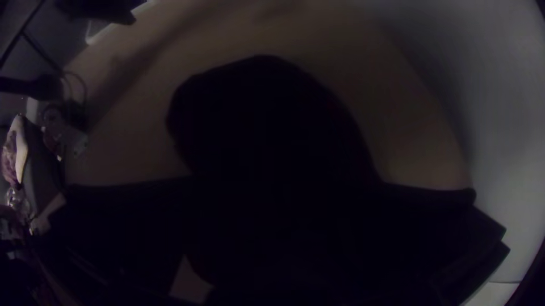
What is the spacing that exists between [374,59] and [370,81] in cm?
6.1

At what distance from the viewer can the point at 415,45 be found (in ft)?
1.238

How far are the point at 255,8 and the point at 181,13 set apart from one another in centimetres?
16.5

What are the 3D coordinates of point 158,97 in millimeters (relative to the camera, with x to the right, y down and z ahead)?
(-186, -52, 275)

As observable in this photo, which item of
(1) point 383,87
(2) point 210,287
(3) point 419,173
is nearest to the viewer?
(2) point 210,287

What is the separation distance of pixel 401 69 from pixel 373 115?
153 millimetres

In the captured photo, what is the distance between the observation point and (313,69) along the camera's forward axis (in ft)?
1.017

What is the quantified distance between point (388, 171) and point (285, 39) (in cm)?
28.8

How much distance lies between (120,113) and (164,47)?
149mm

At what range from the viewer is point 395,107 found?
302 millimetres

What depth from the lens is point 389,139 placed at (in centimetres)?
28.2

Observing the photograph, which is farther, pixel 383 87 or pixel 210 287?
pixel 383 87

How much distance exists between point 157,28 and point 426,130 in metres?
0.593

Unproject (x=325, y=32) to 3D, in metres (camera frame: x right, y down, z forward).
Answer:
(0.103, -0.194, 0.343)

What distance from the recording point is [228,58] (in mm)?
305

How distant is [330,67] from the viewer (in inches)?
12.39

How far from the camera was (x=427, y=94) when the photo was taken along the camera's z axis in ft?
1.056

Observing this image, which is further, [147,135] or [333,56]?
[333,56]

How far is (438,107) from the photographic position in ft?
1.037

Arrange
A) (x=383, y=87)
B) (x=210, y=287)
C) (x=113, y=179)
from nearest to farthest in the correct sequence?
(x=210, y=287) < (x=113, y=179) < (x=383, y=87)

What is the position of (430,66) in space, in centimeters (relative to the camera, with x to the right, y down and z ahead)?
(40.1, -16.3, 35.7)

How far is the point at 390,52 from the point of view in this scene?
1.133ft
